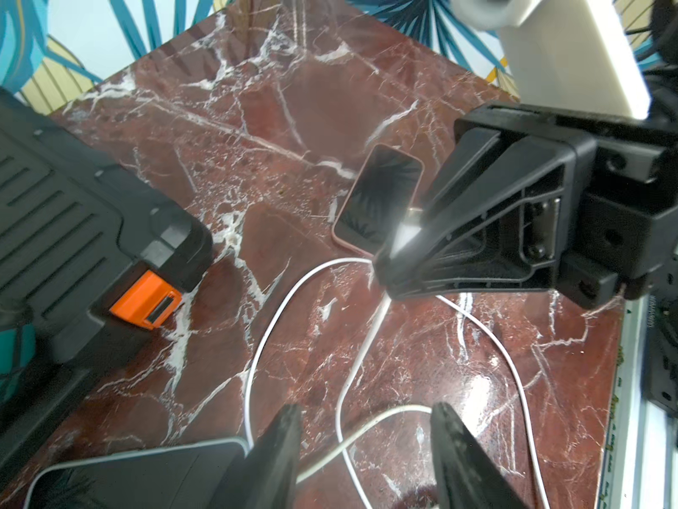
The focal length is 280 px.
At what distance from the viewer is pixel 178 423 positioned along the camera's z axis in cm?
25.7

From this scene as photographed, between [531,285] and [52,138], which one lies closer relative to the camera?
[531,285]

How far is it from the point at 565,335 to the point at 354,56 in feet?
1.564

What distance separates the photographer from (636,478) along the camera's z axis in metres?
0.249

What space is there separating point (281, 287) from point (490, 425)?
9.65 inches

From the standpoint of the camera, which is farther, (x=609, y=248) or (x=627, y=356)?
(x=627, y=356)

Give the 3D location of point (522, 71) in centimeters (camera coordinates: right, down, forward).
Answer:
(7.9, -7.3, 11.4)

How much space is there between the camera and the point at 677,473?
251 mm

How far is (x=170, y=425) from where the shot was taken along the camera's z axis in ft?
0.842

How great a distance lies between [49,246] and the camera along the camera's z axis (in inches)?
8.96

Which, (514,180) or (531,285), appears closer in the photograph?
(514,180)

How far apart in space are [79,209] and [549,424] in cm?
45.4

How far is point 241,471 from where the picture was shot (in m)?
0.069

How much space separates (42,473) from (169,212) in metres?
0.201

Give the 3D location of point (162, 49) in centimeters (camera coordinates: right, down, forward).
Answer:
(-24.7, -27.3, 42.8)

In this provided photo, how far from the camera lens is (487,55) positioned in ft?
1.628

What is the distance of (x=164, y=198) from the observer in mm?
256
